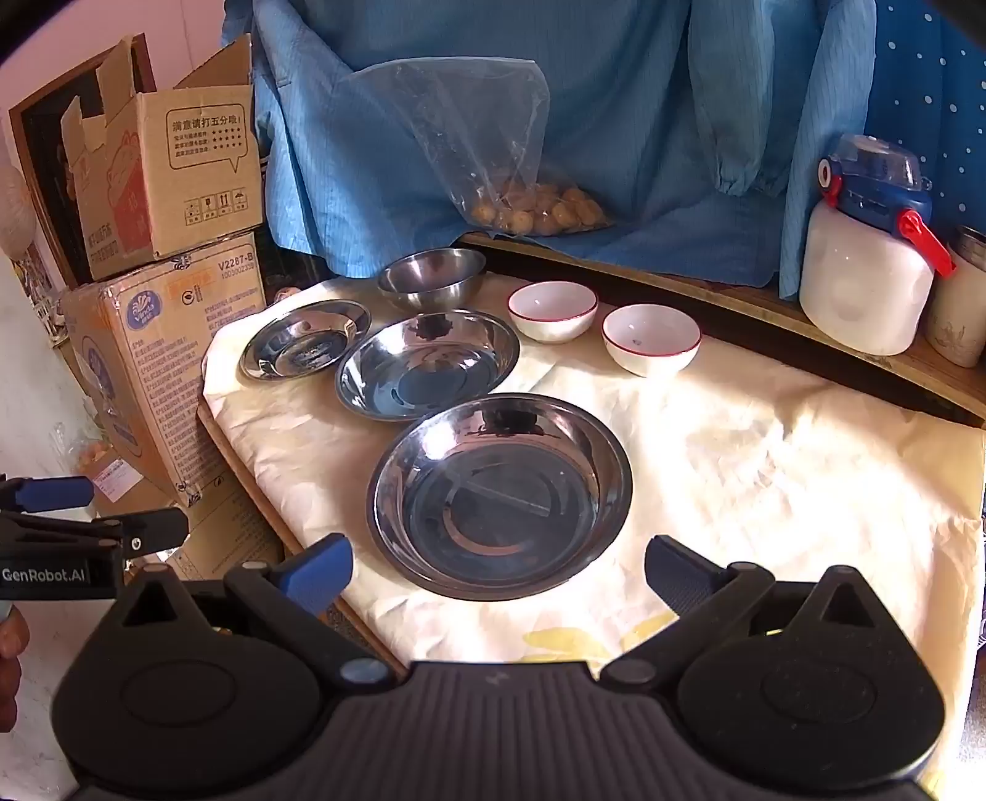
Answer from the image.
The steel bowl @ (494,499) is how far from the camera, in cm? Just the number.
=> 29.8
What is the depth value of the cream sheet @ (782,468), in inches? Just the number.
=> 11.1
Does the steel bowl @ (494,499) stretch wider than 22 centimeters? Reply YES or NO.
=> NO
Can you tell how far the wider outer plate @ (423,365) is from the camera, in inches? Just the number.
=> 16.8
